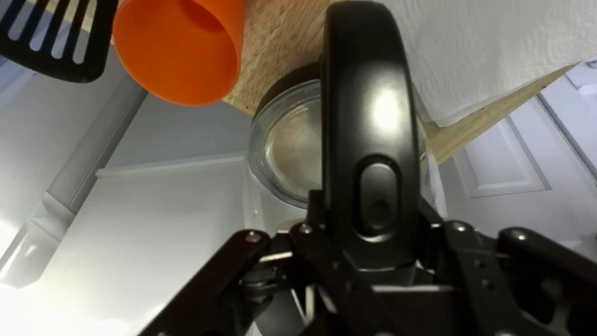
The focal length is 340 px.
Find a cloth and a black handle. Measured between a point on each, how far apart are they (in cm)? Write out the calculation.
Cloth: pixel (486, 45), depth ≈ 27.1 cm
Black handle: pixel (367, 112), depth ≈ 13.7 cm
Gap across the image ≈ 14.2 cm
Depth gap = 27.1 − 13.7 = 13.4 cm
Straight-line distance = √(gap across the image² + depth gap²) = √(14.2² + 13.4²) = 19.5 cm
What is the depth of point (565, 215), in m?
0.88
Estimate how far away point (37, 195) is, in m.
0.46
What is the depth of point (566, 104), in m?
1.09
